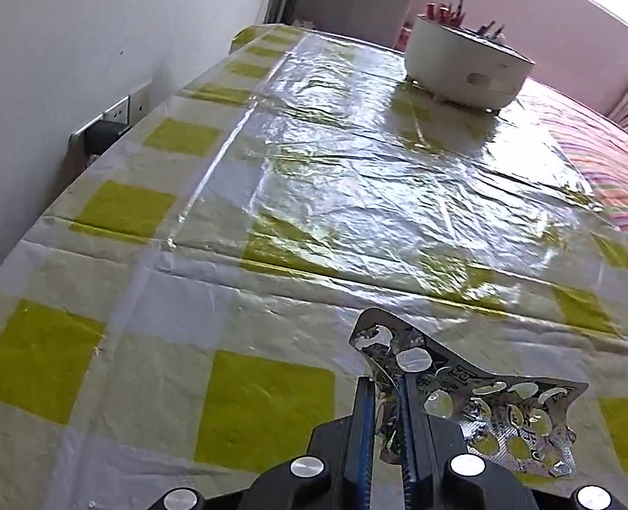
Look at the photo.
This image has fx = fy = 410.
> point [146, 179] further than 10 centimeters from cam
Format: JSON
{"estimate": true}
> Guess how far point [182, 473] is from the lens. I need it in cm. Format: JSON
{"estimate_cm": 13.1}
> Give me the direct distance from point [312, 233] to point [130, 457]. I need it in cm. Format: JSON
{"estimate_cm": 17.0}
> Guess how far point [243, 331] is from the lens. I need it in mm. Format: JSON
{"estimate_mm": 188}
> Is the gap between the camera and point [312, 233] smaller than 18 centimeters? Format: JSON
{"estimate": false}
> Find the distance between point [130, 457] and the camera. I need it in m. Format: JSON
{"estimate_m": 0.130}
